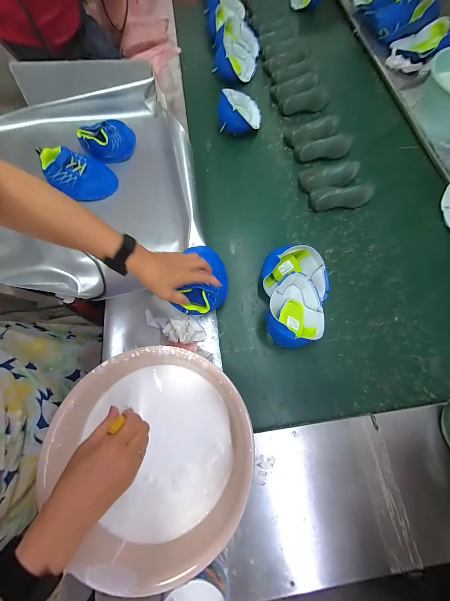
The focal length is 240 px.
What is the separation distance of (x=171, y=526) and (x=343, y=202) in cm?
83.5

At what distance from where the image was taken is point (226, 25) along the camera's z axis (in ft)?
2.996

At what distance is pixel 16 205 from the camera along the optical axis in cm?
29.1

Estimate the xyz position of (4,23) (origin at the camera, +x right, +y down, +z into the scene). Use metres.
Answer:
(-0.577, -0.726, 0.626)

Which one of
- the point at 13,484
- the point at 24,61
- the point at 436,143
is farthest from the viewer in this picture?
the point at 436,143

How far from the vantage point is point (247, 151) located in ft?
2.653

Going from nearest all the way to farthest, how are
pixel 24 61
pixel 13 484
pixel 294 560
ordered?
pixel 13 484 → pixel 294 560 → pixel 24 61

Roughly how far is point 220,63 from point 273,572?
1.415 metres

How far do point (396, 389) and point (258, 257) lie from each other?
450 millimetres

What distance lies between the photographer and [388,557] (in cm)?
41.3

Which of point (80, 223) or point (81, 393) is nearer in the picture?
point (80, 223)

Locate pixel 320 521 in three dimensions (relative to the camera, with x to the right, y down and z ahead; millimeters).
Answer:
(173, 401, 433)

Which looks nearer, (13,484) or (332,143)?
(13,484)

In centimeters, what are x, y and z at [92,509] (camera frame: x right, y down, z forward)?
(-14.9, 23.4, 26.8)

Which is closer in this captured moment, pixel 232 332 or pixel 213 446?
pixel 213 446

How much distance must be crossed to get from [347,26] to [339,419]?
5.363 ft

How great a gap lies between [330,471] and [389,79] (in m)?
1.411

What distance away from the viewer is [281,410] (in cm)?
51.8

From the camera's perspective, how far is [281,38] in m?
0.948

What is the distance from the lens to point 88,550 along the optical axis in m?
0.333

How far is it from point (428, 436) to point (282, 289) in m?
0.423

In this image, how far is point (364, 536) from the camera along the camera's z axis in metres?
0.422

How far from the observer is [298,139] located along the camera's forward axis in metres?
0.793
